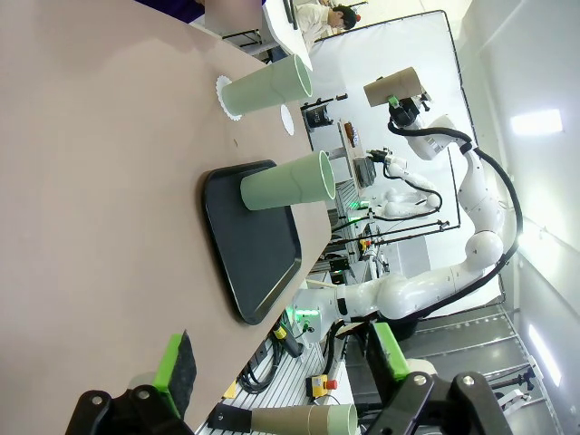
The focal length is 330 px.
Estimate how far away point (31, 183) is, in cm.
22.6
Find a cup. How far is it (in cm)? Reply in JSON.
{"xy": [303, 180], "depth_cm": 53.6}
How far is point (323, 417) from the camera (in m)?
0.638
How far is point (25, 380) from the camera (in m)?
0.180
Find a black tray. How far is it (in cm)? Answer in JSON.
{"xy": [256, 244], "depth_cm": 61.3}
